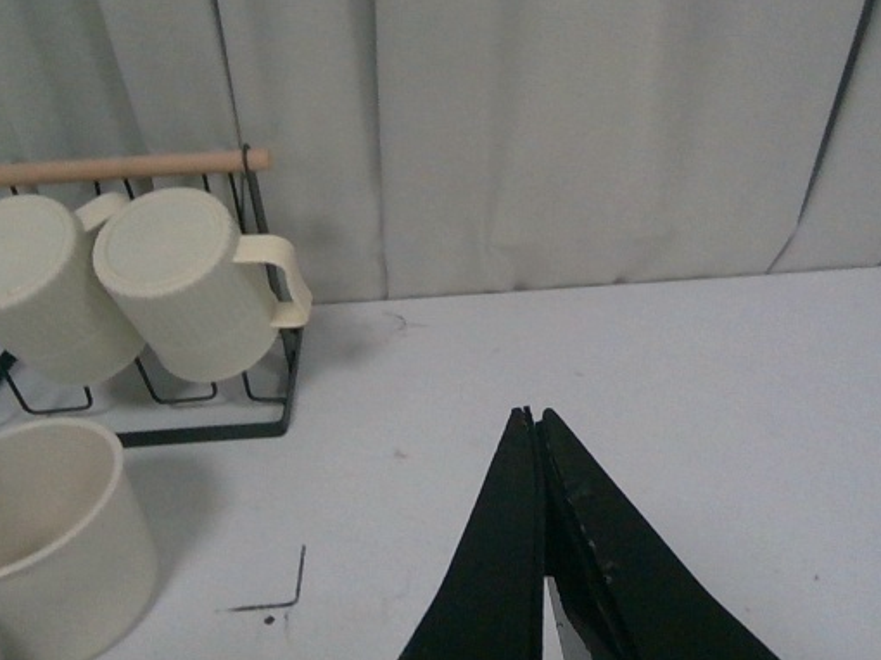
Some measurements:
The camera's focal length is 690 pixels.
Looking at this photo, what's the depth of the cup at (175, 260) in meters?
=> 0.363 m
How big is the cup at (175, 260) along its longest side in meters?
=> 0.120 m
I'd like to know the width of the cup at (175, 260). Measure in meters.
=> 0.083 m
